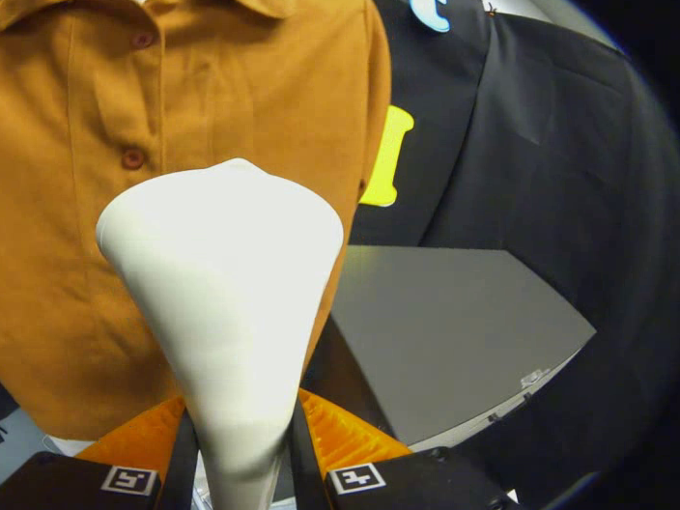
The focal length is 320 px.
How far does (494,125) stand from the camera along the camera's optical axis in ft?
2.921

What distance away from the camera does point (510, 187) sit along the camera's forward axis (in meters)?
0.942

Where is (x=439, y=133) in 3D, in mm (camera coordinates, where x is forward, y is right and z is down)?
(815, 306, -383)

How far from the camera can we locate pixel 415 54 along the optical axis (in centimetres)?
61.6

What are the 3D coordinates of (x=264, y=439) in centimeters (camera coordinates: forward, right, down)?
(9.7, -2.3, 7.9)

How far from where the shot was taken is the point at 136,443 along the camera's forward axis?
0.232 ft

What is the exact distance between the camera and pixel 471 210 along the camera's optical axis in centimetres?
102.4

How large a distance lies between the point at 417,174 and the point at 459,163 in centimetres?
20.7

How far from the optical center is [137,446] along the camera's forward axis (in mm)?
69

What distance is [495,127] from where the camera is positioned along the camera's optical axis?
892mm

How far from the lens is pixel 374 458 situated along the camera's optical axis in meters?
0.081

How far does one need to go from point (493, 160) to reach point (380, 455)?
1097 mm

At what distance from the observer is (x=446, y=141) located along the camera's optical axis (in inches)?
33.51

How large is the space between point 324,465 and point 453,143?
3.235ft

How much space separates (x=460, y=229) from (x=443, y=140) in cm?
36.1

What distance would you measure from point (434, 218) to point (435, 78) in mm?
530

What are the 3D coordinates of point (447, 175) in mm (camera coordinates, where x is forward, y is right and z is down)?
(941, 357, -281)
